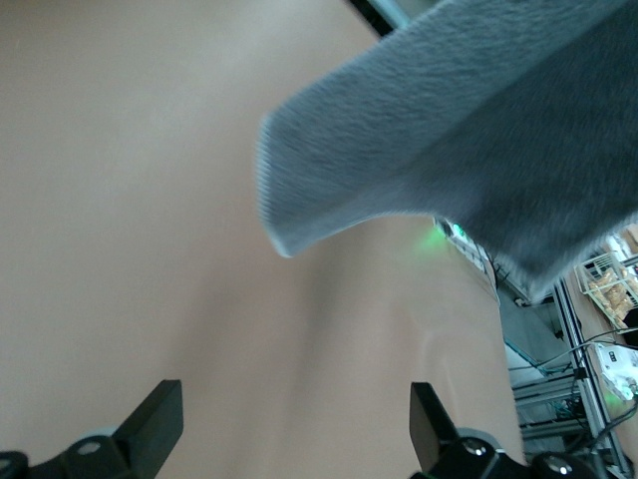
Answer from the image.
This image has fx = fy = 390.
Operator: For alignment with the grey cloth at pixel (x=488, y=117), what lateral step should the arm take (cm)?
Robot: right by 8.5 centimeters
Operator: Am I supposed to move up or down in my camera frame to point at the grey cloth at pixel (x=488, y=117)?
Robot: up
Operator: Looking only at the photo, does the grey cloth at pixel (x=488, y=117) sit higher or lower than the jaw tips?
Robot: higher
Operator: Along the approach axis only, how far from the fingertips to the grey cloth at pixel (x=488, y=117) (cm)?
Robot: about 1.9 centimeters
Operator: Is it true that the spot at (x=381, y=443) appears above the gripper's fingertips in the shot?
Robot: no
